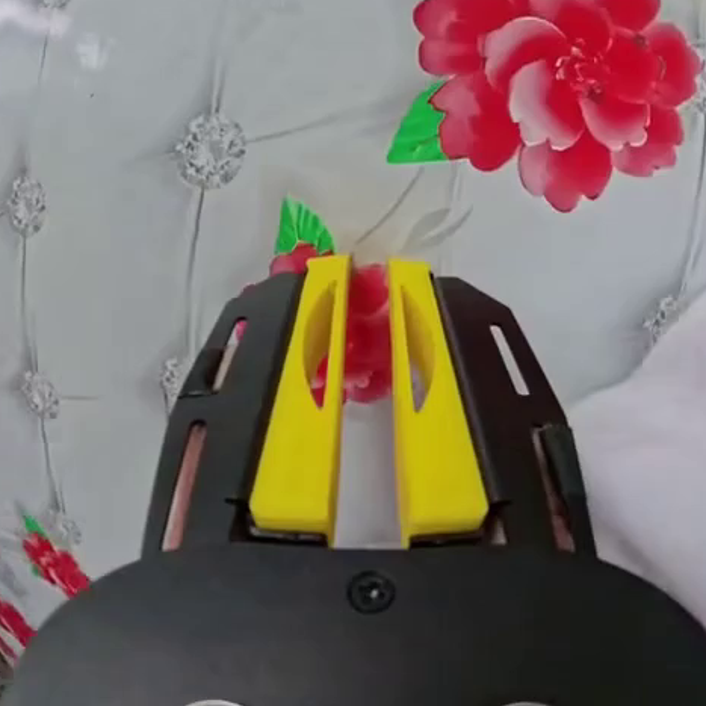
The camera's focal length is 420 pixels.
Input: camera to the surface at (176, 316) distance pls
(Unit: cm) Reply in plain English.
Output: The z-distance from the camera to the surface at (176, 316) is 20.6cm.
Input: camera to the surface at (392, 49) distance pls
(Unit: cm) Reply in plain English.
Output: The z-distance from the camera to the surface at (392, 49) is 15.0cm.
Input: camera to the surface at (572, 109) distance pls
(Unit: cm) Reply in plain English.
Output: The z-distance from the camera to the surface at (572, 109) is 15.0cm.
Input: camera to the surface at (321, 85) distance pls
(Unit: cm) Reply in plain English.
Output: The z-distance from the camera to the surface at (321, 85) is 15.9cm.
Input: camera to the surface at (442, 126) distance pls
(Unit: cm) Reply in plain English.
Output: The z-distance from the camera to the surface at (442, 126) is 16.0cm.
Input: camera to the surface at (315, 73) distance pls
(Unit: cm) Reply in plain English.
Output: The z-distance from the camera to the surface at (315, 73) is 15.7cm.
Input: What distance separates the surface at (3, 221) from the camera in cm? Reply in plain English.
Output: By my estimate, the surface at (3, 221) is 19.9cm from the camera.
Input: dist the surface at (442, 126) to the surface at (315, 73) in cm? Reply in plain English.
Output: The surface at (442, 126) and the surface at (315, 73) are 6.1cm apart.
